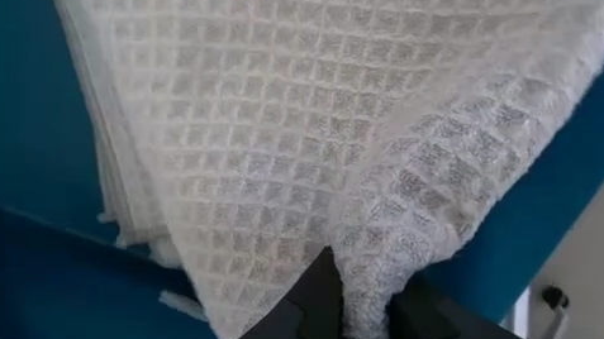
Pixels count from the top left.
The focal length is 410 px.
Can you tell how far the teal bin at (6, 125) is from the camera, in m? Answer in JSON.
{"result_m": 0.191}
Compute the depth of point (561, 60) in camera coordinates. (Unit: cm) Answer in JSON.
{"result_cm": 9.2}
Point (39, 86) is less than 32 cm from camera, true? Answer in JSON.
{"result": true}
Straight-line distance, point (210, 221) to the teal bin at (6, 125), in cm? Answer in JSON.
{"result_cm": 12.2}
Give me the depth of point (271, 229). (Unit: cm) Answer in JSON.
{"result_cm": 13.3}
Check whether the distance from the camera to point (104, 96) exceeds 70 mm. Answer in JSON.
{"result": true}
